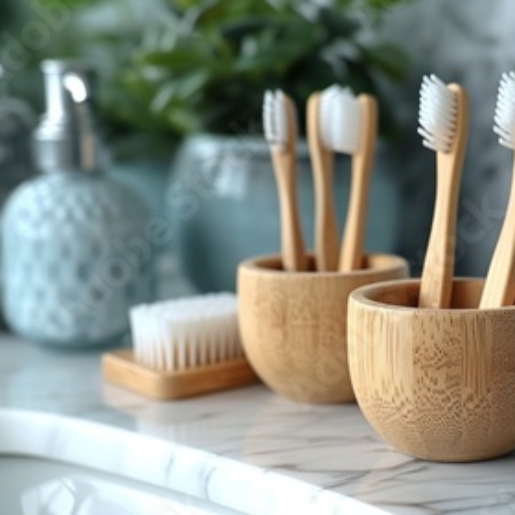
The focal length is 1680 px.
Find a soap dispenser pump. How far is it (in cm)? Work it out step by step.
Position in the image: (74, 230)
Opposite edges: (67, 61), (78, 344)
Size in the image = sqrt((78 - 67)^2 + (344 - 61)^2) = 283 px
Real size: about 16.3 cm
Distance from the camera = focal length * real size / size in the image = 1680 * 16.3 / 283 = 96.8 cm
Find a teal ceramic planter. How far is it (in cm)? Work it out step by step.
Position in the image: (251, 206)
Opposite edges: (166, 208), (400, 201)
Size in the image = sqrt((400 - 166)^2 + (208 - 201)^2) = 234 px
Real size: about 14.3 cm
Distance from the camera = focal length * real size / size in the image = 1680 * 14.3 / 234 = 102.7 cm
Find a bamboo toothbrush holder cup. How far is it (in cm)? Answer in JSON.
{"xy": [453, 368], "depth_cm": 72.2}
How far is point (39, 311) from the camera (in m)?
0.961
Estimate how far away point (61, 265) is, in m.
0.962
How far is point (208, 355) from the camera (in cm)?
88.6
